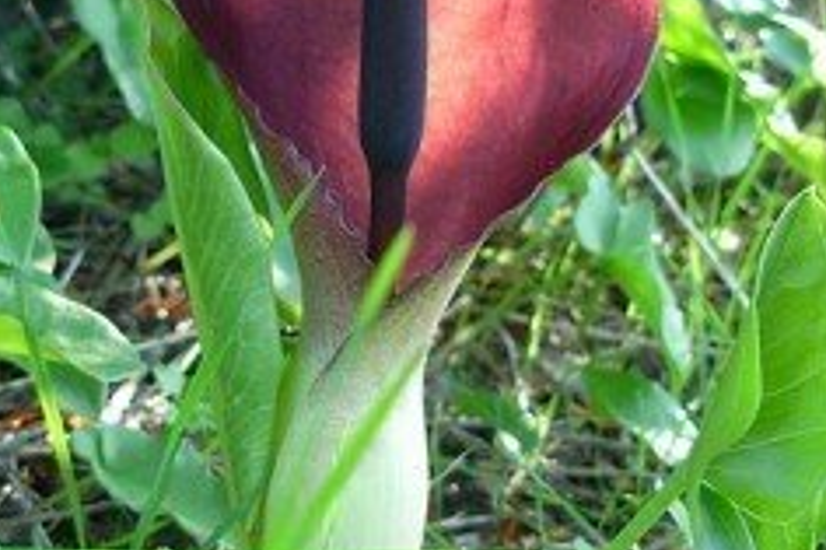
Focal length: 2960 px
Measured from the camera, the broad green leaf at (225, 292) is 574 mm away.
The arum plant at (411, 40) lies at roughly 598 mm from the camera.
In this image, the depth of point (460, 33) is roughly 609 mm.
Point (806, 429) is at a depth of 566 mm.
The distance from the camera to point (274, 446) is 594 mm.
Point (330, 43) sits 608 mm from the camera.
